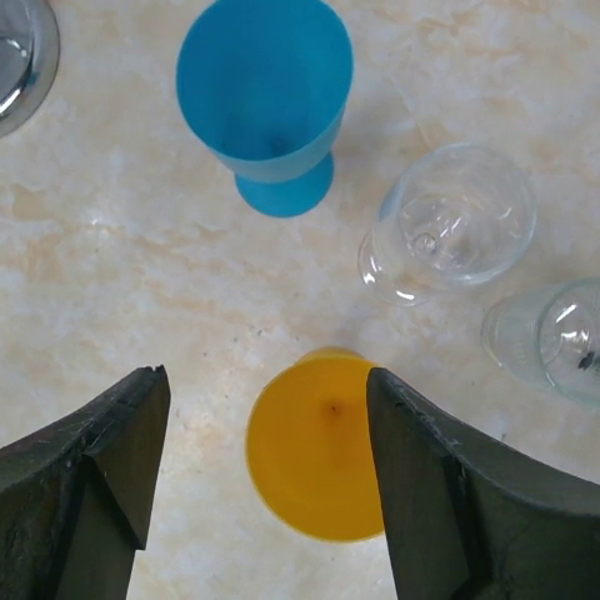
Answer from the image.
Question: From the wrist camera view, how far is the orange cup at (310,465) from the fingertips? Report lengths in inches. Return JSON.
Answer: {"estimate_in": 4.3}

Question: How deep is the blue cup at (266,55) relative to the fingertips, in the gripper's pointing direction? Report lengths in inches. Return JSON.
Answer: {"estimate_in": 7.9}

